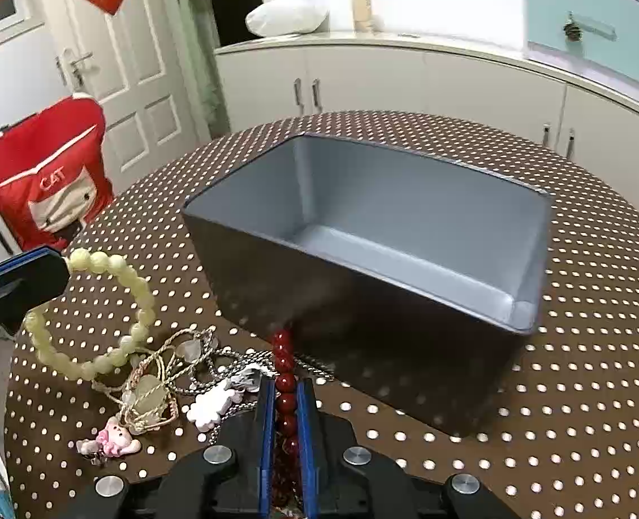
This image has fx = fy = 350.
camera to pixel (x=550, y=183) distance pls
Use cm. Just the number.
28.0
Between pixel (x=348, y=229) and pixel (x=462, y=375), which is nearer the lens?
pixel (x=462, y=375)
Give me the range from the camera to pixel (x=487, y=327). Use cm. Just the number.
8.4
